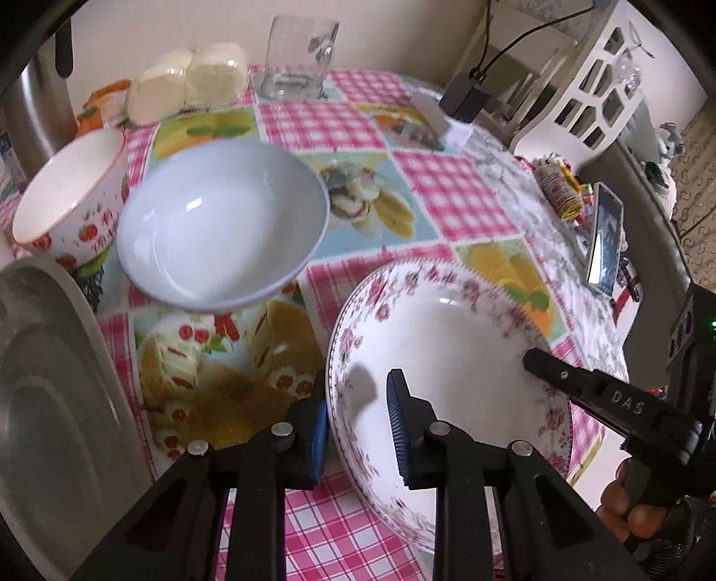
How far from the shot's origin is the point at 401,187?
232 millimetres

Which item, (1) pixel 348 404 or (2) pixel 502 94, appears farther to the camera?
(2) pixel 502 94

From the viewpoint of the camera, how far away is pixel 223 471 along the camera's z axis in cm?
6.2

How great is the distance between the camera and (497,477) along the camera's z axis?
6.3 cm

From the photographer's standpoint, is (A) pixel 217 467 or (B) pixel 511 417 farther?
(B) pixel 511 417

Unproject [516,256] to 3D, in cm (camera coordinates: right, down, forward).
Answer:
(16.3, -5.2, 24.4)

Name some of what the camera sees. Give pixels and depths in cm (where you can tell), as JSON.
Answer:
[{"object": "plain white bowl", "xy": [224, 224], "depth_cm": 15.2}, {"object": "glass mug", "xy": [300, 58]}, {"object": "grey metal dish", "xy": [49, 402]}, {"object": "strawberry-print bowl", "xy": [67, 197]}]

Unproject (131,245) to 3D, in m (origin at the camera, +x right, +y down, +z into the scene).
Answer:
(-0.112, -0.031, 0.100)

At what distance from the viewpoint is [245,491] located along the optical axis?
52 millimetres

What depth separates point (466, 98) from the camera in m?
0.252

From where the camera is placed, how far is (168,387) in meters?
0.123

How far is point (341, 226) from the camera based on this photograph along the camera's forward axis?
19.6 cm

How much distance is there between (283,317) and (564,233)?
40.5 cm

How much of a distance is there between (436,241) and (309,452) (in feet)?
0.628

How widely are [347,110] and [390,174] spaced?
5.11 inches

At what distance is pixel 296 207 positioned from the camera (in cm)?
14.8

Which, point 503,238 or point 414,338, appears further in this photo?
point 503,238
